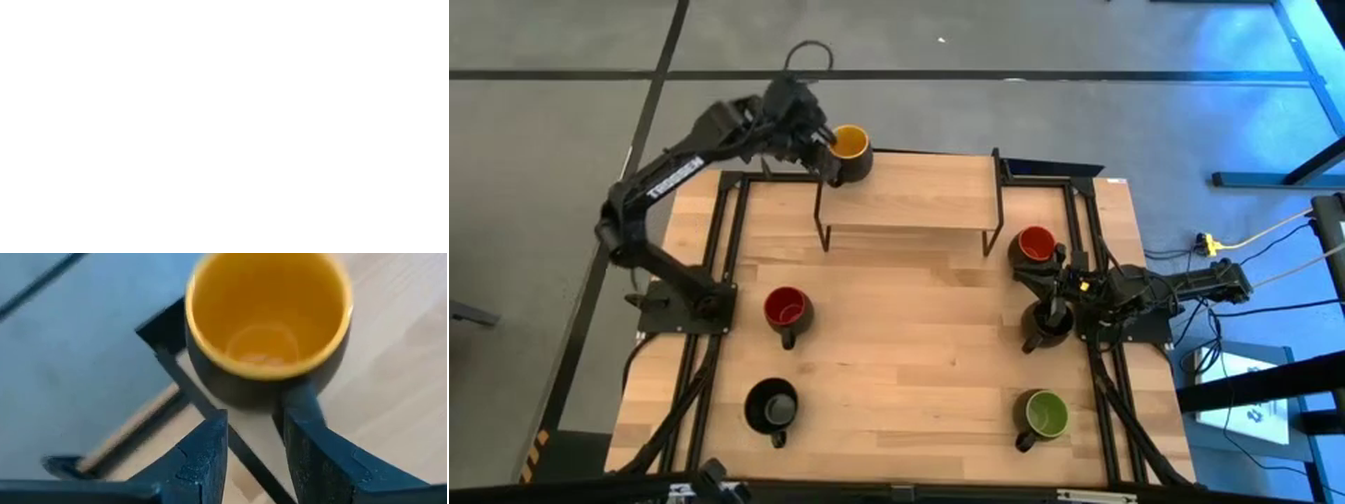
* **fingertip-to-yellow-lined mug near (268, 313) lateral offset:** 19 mm right
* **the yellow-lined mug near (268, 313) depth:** 213 mm
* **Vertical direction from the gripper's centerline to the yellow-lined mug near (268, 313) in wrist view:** up
